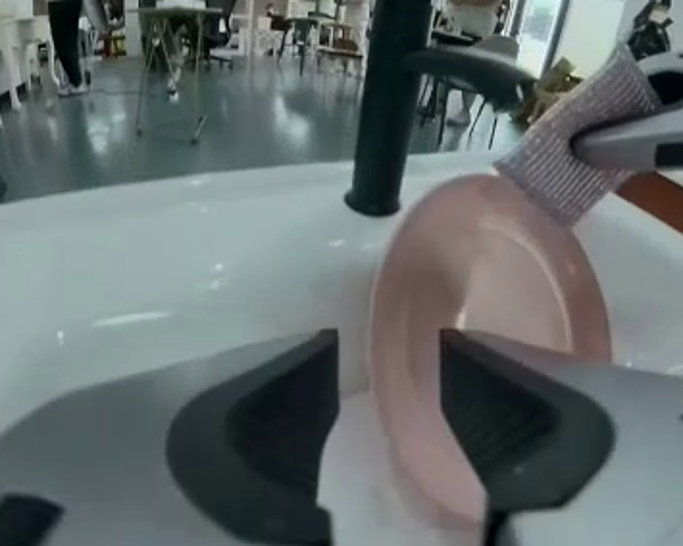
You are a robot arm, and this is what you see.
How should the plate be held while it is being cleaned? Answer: Firmly but gently, by its edge.
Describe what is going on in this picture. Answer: A gripper's two dark-tipped jaws are at a pink plate standing on edge in a white basin, while another gripper at the upper right holds a striped cloth or sponge against the plate's rim. A dark tap stands at the back of the basin. Behind it is a bright room with a shiny grey-green floor, tables, chairs and a few people partly in view.
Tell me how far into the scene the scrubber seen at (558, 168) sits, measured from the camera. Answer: 0.15 m
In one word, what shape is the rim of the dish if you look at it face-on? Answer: Round
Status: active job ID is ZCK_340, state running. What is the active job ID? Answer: It is ZCK_340.
